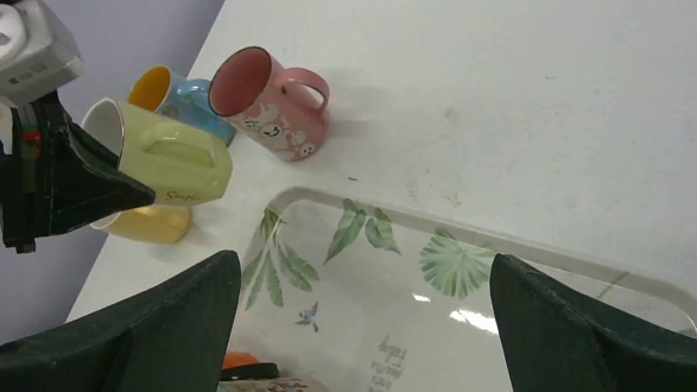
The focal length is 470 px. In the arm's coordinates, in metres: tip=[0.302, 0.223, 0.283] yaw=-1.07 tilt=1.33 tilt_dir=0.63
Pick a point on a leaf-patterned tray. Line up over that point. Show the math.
Leaf-patterned tray: at (367, 297)
Where the gripper would land: (532, 356)
Gap right in the picture ≈ -0.148 m
Gap up in the picture ≈ 0.064 m
Picture right, in the arm's axes = (cos(yaw), sin(yaw)) = (cos(-1.07), sin(-1.07)) = (0.480, -0.877)
Picture up, in the arm's axes = (-sin(yaw), cos(yaw)) = (0.877, 0.480)
Move = gap right × picture right + gap up × picture up = -0.148 × (0.480, -0.877) + 0.064 × (0.877, 0.480) = (-0.015, 0.161) m
Goal = tip + move = (0.302, 0.223) + (-0.015, 0.161) = (0.287, 0.384) m
Distance to move = √((-0.015)² + 0.161²) = 0.162 m
Already lined up (within 0.02 m)? 0.162 ≥ 0.02, so no
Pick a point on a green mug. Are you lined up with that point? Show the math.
Green mug: at (177, 158)
Where the gripper would land: (532, 356)
Gap right in the picture ≈ -0.221 m
Gap up in the picture ≈ 0.145 m
Picture right, in the arm's axes = (cos(yaw), sin(yaw)) = (cos(-1.07), sin(-1.07)) = (0.480, -0.877)
Picture up, in the arm's axes = (-sin(yaw), cos(yaw)) = (0.877, 0.480)
Move = gap right × picture right + gap up × picture up = -0.221 × (0.480, -0.877) + 0.145 × (0.877, 0.480) = (0.021, 0.263) m
Goal = tip + move = (0.302, 0.223) + (0.021, 0.263) = (0.323, 0.486) m
Distance to move = √(0.021² + 0.263²) = 0.264 m
Lined up (within 0.02 m)? 0.264 ≥ 0.02, so no
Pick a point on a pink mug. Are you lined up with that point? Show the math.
Pink mug: at (264, 98)
Where the gripper would land: (532, 356)
Gap right in the picture ≈ -0.209 m
Gap up in the picture ≈ 0.252 m
Picture right, in the arm's axes = (cos(yaw), sin(yaw)) = (cos(-1.07), sin(-1.07)) = (0.480, -0.877)
Picture up, in the arm's axes = (-sin(yaw), cos(yaw)) = (0.877, 0.480)
Move = gap right × picture right + gap up × picture up = -0.209 × (0.480, -0.877) + 0.252 × (0.877, 0.480) = (0.121, 0.304) m
Goal = tip + move = (0.302, 0.223) + (0.121, 0.304) = (0.423, 0.527) m
Distance to move = √(0.121² + 0.304²) = 0.327 m
Lined up (within 0.02 m)? 0.327 ≥ 0.02, so no
